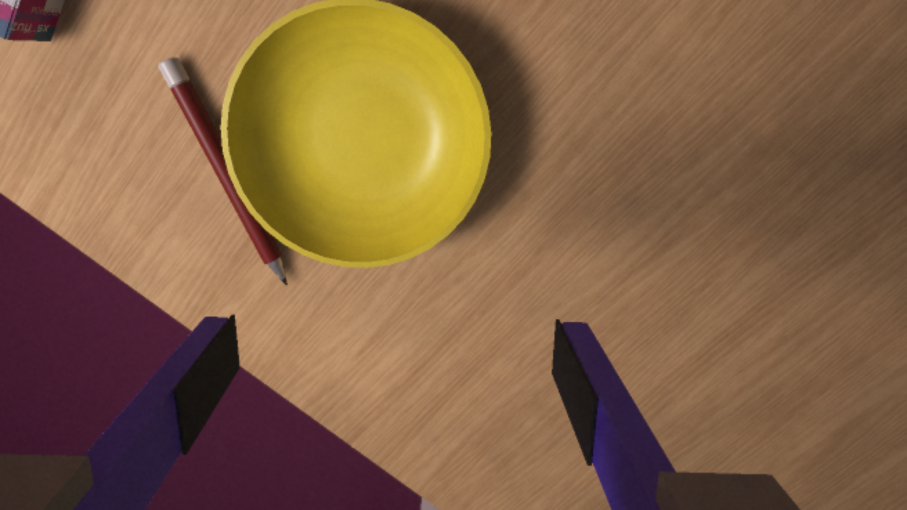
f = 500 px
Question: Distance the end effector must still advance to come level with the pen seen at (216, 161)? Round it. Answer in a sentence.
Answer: In the pointing direction, the distance still to close between the jaws and the pen seen at (216, 161) is 12 cm.

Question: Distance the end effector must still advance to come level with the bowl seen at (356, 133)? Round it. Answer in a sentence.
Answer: In the pointing direction, the distance still to close between the jaws and the bowl seen at (356, 133) is 13 cm.

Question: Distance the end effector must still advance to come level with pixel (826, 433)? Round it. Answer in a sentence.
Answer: In the pointing direction, the distance still to close between the jaws and pixel (826, 433) is 13 cm.

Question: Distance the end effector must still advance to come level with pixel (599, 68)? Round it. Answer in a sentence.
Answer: In the pointing direction, the distance still to close between the jaws and pixel (599, 68) is 13 cm.

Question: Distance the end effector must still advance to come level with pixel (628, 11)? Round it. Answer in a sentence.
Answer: In the pointing direction, the distance still to close between the jaws and pixel (628, 11) is 13 cm.

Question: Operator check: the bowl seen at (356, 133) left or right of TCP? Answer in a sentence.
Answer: Relative to the gripper, the bowl seen at (356, 133) is on the left.

